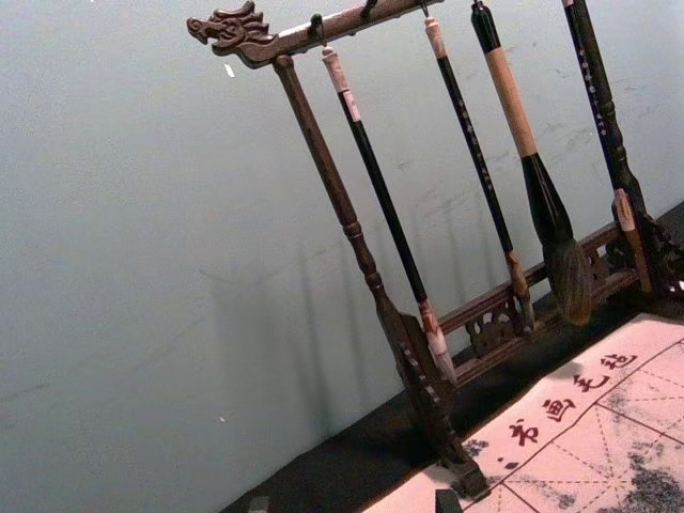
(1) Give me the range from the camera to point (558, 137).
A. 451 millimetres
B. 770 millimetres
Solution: A
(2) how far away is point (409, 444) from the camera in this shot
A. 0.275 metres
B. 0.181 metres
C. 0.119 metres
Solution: A
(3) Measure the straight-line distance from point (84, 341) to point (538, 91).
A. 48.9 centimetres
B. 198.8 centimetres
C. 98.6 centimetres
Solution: A
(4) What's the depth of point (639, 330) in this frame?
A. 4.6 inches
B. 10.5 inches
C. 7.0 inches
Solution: B
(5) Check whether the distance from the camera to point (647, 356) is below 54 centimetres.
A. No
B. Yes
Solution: B
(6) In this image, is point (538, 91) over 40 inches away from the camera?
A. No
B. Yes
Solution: A
